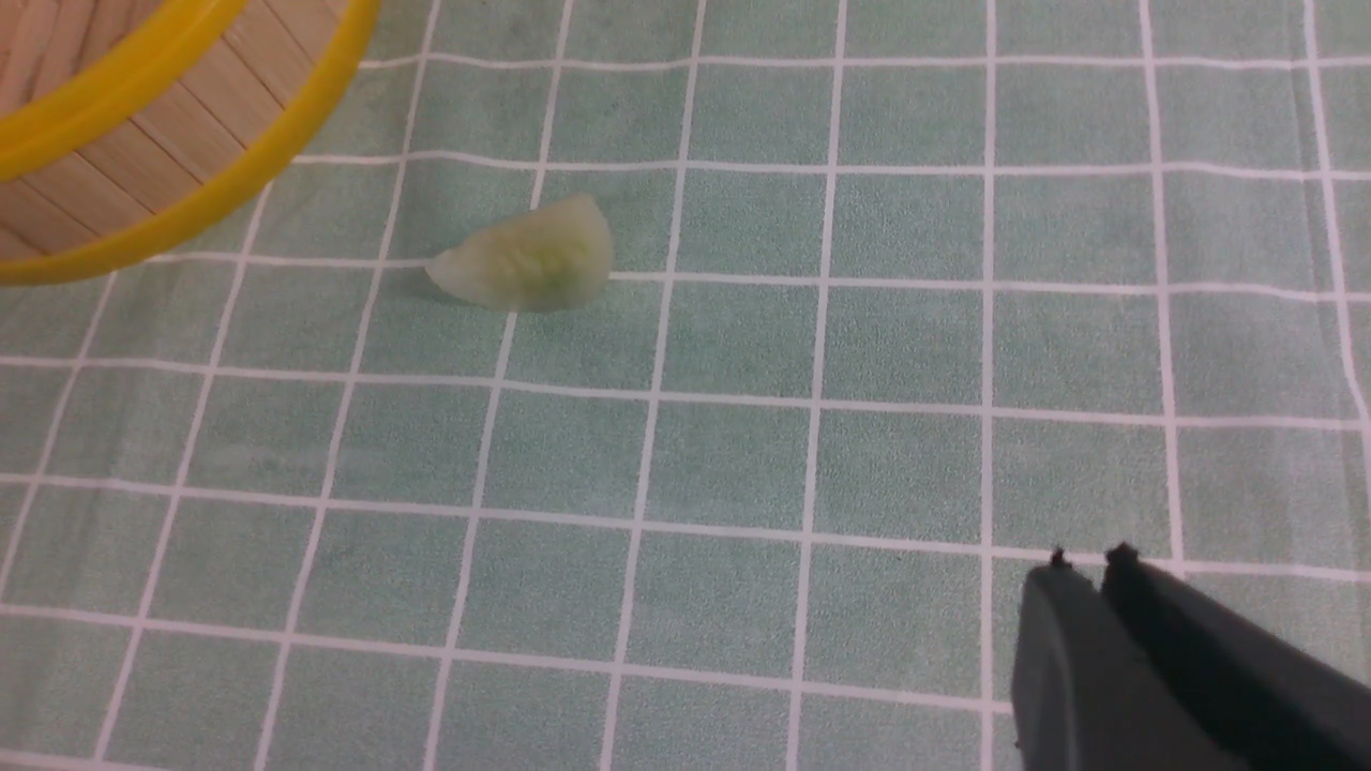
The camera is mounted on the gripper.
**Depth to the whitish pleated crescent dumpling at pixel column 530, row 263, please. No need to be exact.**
30 cm

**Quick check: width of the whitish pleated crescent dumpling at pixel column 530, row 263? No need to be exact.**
3 cm

